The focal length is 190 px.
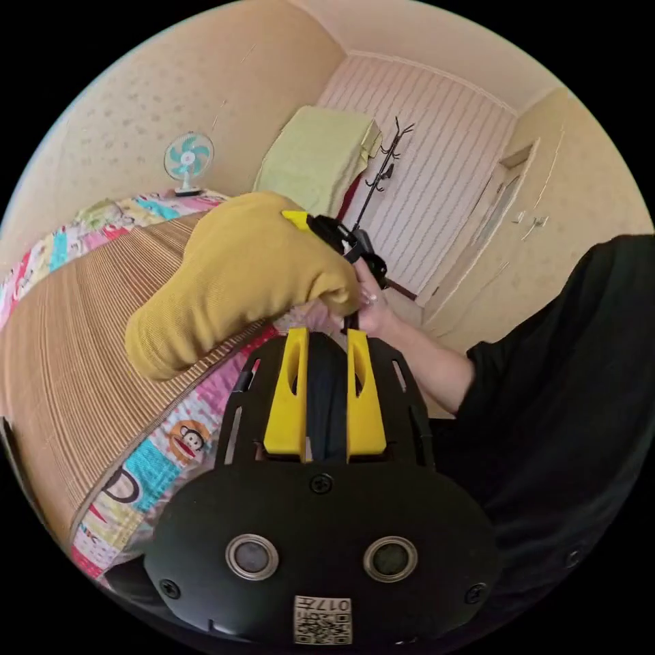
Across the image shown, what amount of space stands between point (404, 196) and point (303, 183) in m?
1.032

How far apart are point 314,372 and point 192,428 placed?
27.5 centimetres

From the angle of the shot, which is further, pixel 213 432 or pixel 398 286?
pixel 398 286

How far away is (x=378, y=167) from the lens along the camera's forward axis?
1492 mm

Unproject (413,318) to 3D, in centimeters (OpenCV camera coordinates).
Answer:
(95.2, -15.9, 209.3)

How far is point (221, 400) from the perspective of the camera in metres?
0.291

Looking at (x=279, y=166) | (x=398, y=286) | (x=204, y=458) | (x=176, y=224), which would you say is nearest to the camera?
(x=204, y=458)

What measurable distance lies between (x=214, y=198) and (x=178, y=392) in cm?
125.9

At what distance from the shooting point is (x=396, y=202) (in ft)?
5.604

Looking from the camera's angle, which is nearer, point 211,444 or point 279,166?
point 211,444

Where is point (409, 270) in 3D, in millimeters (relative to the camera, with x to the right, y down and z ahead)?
(943, -744, 2127)

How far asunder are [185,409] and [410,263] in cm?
237.2

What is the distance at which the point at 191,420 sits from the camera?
0.244m

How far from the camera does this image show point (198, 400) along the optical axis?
0.878 feet

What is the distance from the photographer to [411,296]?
2322 mm

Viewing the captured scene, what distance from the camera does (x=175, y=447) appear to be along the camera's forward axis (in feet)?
0.672

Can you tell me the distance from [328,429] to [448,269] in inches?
87.26

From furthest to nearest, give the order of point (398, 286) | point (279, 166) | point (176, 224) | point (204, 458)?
point (398, 286), point (279, 166), point (176, 224), point (204, 458)

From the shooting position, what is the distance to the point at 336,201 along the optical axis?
5.494 feet

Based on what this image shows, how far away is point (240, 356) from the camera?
351mm

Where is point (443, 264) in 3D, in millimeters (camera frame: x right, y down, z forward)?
(1277, -772, 1884)

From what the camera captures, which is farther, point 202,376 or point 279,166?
point 279,166

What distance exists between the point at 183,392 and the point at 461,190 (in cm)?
247.5
